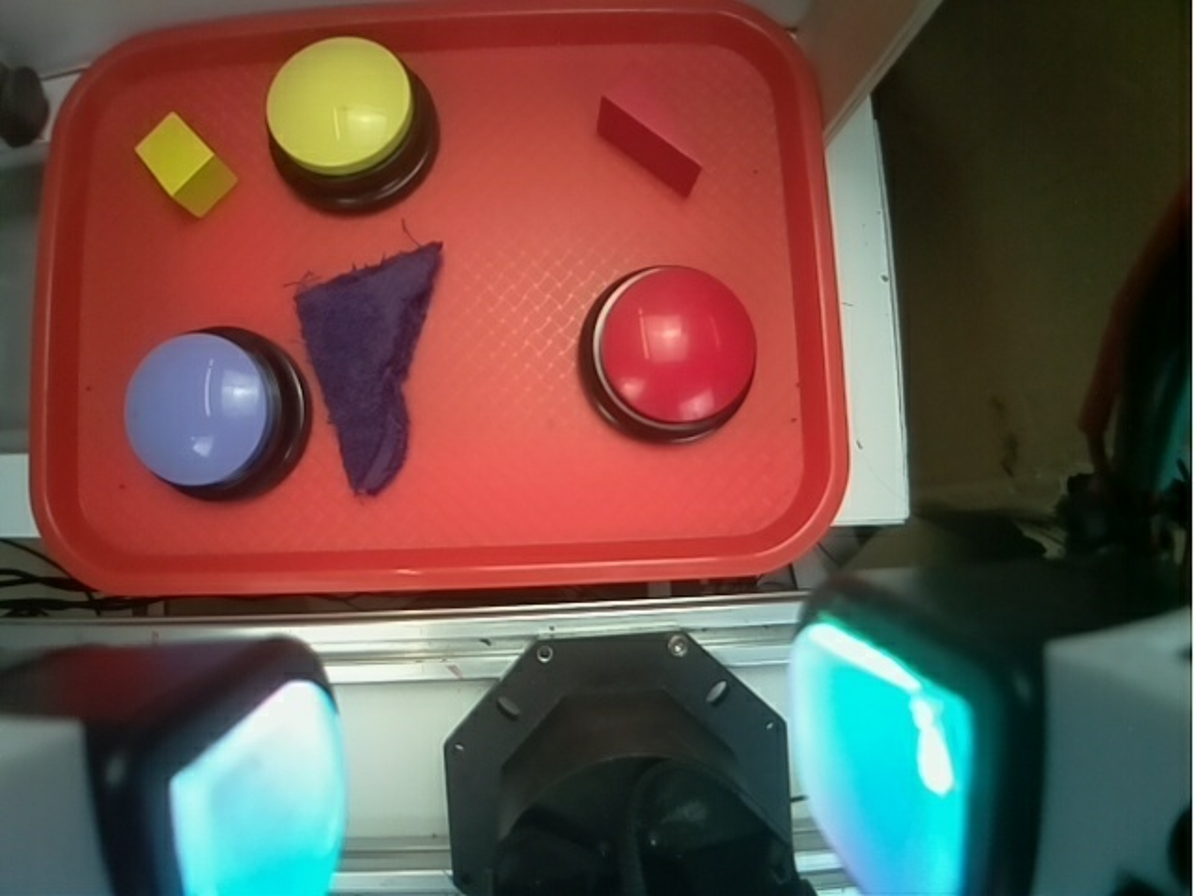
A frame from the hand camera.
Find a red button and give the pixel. (674,350)
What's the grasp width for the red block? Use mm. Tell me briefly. The breadth of the red block is about 30 millimetres.
